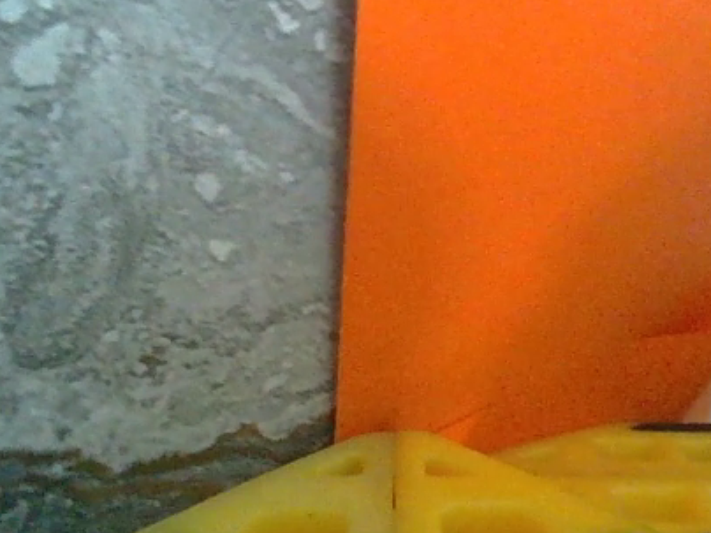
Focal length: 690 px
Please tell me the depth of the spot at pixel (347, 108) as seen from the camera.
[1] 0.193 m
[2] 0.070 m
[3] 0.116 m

2

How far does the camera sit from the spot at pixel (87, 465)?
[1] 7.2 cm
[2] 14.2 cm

1

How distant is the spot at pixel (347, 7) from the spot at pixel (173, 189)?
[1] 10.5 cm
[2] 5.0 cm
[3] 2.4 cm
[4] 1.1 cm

3

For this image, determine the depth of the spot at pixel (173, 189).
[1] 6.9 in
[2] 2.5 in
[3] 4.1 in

2

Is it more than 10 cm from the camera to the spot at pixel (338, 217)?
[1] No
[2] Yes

1

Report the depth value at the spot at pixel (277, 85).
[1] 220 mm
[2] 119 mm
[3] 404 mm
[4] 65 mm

4

